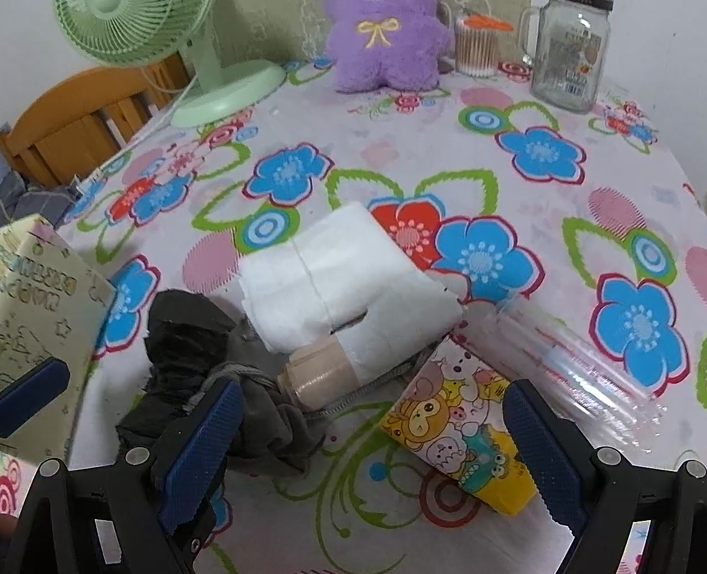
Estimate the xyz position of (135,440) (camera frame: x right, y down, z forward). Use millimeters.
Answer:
(-104, 72, 129)

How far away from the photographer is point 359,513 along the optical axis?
135 mm

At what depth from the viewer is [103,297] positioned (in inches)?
8.62

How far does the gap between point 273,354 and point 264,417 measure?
0.218ft

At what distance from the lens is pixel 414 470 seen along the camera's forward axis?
142 mm

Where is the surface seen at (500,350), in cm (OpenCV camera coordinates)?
(6.6, 2.9, 14.5)

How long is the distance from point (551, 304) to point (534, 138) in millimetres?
177

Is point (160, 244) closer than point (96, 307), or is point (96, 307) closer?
point (96, 307)

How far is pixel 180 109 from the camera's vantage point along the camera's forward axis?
0.378m

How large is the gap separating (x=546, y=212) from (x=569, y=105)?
0.180 metres

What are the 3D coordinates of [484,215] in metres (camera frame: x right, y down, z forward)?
(0.088, -0.048, 0.219)

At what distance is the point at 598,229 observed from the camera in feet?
0.650

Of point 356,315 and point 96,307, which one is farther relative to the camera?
point 96,307

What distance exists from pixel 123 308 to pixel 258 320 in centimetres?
14.1

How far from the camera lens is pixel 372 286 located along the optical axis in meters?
0.176

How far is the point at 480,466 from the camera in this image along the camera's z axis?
0.118 metres

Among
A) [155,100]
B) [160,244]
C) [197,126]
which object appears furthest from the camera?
[155,100]

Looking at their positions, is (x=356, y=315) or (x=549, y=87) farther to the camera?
(x=549, y=87)

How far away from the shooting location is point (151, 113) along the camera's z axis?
573 mm

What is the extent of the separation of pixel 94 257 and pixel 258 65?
33.4 centimetres

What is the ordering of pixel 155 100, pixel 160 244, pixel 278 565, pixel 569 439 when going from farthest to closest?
pixel 155 100
pixel 160 244
pixel 278 565
pixel 569 439

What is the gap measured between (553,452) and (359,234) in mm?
151

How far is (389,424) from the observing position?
0.447ft
